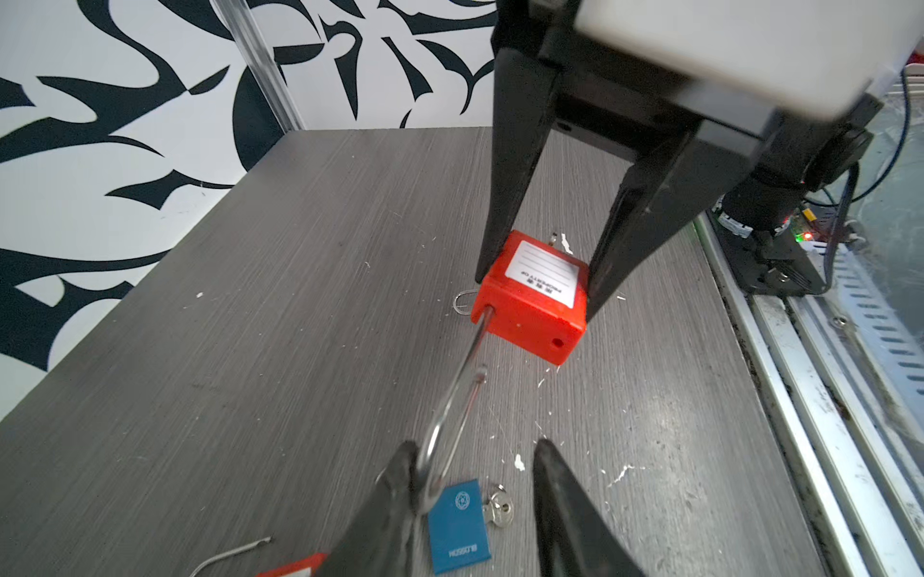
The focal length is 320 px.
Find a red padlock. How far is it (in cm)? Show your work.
Pixel: (534, 285)
Opposite edges: (488, 273), (586, 321)
Apparent size = sqrt((586 - 488)^2 + (321 - 273)^2) = 109 px
Real size ≈ 3.8 cm
Distance = focal length * real size / apparent size = 320 * 3.8 / 109 = 11.2 cm
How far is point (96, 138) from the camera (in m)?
0.410
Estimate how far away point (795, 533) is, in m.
0.214
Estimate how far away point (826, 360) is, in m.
0.277
